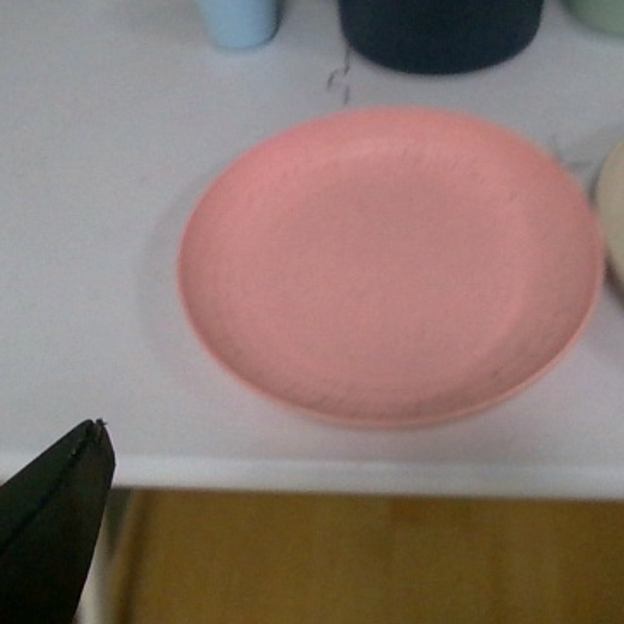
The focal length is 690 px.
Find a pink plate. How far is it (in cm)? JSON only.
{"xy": [391, 264], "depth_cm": 40.6}
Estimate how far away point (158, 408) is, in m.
0.360
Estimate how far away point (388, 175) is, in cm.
45.1
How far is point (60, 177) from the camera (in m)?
0.493
